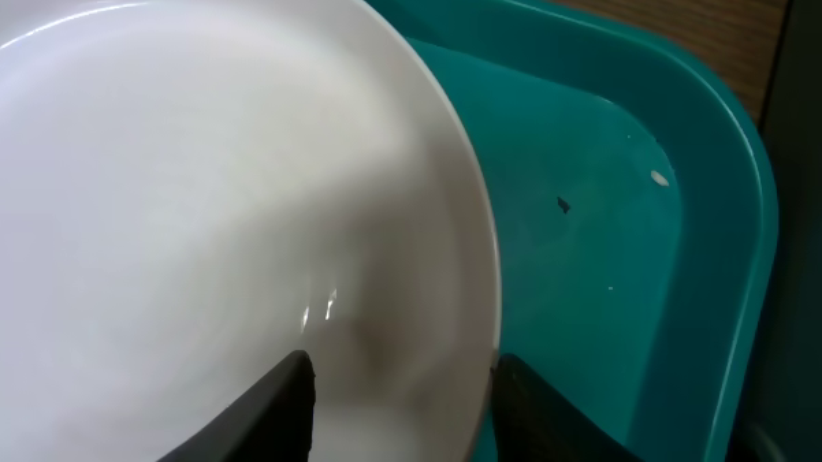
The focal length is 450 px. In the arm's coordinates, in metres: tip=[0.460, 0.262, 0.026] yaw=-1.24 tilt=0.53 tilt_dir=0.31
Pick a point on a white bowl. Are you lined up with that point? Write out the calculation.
White bowl: pixel (230, 218)
Going straight down, the gripper lands at: (400, 358)
Offset right in the image ≈ -0.047 m
Offset up in the image ≈ 0.036 m
Image right, in the arm's axes = (cos(yaw), sin(yaw)) = (cos(-1.24), sin(-1.24)) = (0.325, -0.946)
Image up, in the arm's axes = (-sin(yaw), cos(yaw)) = (0.946, 0.325)
Move = offset right · image right + offset up · image up = -0.047 · (0.325, -0.946) + 0.036 · (0.946, 0.325) = (0.019, 0.056) m
Goal = tip + move = (0.460, 0.262) + (0.019, 0.056) = (0.479, 0.318) m
Length of the move = √(0.019² + 0.056²) = 0.059 m
Lined up (within 0.02 m)? 0.059 ≥ 0.02, so no
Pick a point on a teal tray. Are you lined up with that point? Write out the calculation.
Teal tray: pixel (594, 108)
Going straight down, the gripper lands at: (400, 358)
Offset right in the image ≈ 0.056 m
Offset up in the image ≈ 0.068 m
Image right, in the arm's axes = (cos(yaw), sin(yaw)) = (cos(-1.24), sin(-1.24)) = (0.325, -0.946)
Image up, in the arm's axes = (-sin(yaw), cos(yaw)) = (0.946, 0.325)
Move = offset right · image right + offset up · image up = 0.056 · (0.325, -0.946) + 0.068 · (0.946, 0.325) = (0.083, -0.031) m
Goal = tip + move = (0.460, 0.262) + (0.083, -0.031) = (0.543, 0.231) m
Length of the move = √(0.083² + (-0.031)²) = 0.089 m
Lined up (within 0.02 m)? 0.089 ≥ 0.02, so no
